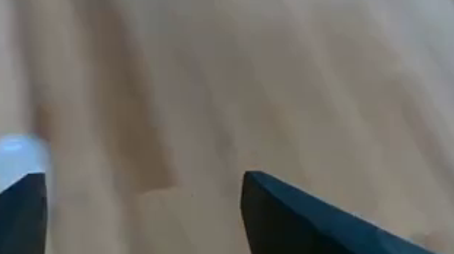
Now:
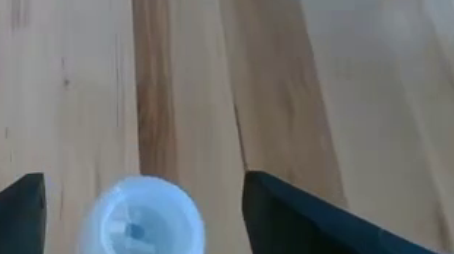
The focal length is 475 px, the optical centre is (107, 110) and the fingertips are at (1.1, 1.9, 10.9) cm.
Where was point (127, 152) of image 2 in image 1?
[26, 132]
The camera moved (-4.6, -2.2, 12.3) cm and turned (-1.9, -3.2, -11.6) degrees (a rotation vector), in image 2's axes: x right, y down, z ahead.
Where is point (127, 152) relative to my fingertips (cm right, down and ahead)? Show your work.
Match in image 1: (26, 132)
Lens distortion: small
Corrected for the turn = (26, 132) rotated by (1.9, 3.2, 11.6) degrees = (52, 102)
Parallax in x = 52 − 127 = -75 px
Pixels from centre = 52 − 107 = -55 px
Depth = (focal length × move right − pixels from centre × move ahead) / parallax = (475 × (-4.6) − (-55) × 12.3) / (-75) = (-2185 − (-676.5)) / (-75) = -1508.5 / (-75) = 20.1 cm
Right of the camera = (x − centre x) × depth / focal length = (127 − 107) × 20.1 / 475 = 0.8 cm
Down from the camera = (y − centre y) × depth / focal length = (152 − 110) × 20.1 / 475 = 1.8 cm
From the fingertips = (right, down, depth) − fingertips = (0.8, 1.8, 20.1) − (1.1, 1.9, 10.9) = (-0.3, -0.1, 9.2) cm
If I closed now, would that point be between the fingertips? no
